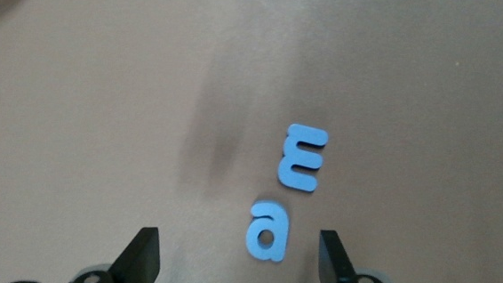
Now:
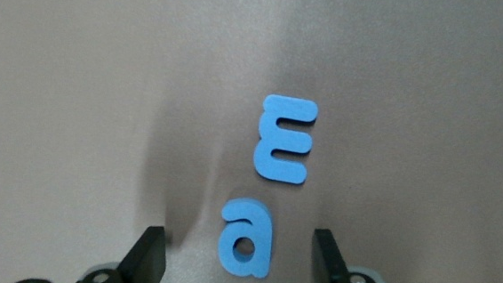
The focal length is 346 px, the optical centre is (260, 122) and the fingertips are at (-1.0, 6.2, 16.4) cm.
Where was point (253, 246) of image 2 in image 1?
[273, 237]
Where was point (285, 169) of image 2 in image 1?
[301, 180]
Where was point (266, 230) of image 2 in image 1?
[283, 225]
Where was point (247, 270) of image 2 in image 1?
[267, 256]
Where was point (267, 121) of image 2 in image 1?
[290, 143]
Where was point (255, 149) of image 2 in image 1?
[279, 163]
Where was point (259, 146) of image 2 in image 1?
[283, 161]
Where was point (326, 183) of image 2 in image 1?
[331, 192]
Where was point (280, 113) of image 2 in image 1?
[300, 138]
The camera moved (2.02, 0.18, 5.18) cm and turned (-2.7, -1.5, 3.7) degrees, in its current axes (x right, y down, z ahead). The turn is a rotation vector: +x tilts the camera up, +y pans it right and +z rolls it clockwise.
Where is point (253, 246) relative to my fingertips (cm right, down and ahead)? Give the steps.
Match in image 1: (273, 237)
Lens distortion: small
Corrected for the turn = (273, 237) rotated by (2.7, 1.5, -3.7) degrees = (289, 218)
Shift in x = 289 - 253 = 36 px
Pixels from centre = 289 - 260 = 29 px
Depth = (focal length * move right - pixels from centre * move ahead) / shift = (346 * 2.02 - 29 * 5.18) / 36 = (698.92 - 150.22) / 36 = 548.7 / 36 = 15.2 cm
Right of the camera = (x - centre x) * depth / focal length = (253 - 260) * 15.2 / 346 = -0.3 cm
Down from the camera = (y - centre y) * depth / focal length = (246 - 122) * 15.2 / 346 = 5.4 cm
Offset = (right, down, depth) - fingertips = (-0.3, 5.4, 15.2) - (-1.0, 6.2, 16.4) = (0.7, -0.8, -1.2) cm
Between the fingers? yes
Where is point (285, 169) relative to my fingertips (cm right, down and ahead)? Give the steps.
Match in image 1: (301, 180)
Lens distortion: small
Corrected for the turn = (301, 180) rotated by (2.7, 1.5, -3.7) degrees = (313, 161)
Shift in x = 313 - 285 = 28 px
Pixels from centre = 313 - 260 = 53 px
Depth = (focal length * move right - pixels from centre * move ahead) / shift = (346 * 2.02 - 53 * 5.18) / 28 = (698.92 - 274.54) / 28 = 424.38 / 28 = 15.2 cm
Right of the camera = (x - centre x) * depth / focal length = (285 - 260) * 15.2 / 346 = 1.1 cm
Down from the camera = (y - centre y) * depth / focal length = (169 - 122) * 15.2 / 346 = 2.1 cm
Offset = (right, down, depth) - fingertips = (1.1, 2.1, 15.2) - (-1.0, 6.2, 16.4) = (2.1, -4.1, -1.2) cm
Between the fingers? no
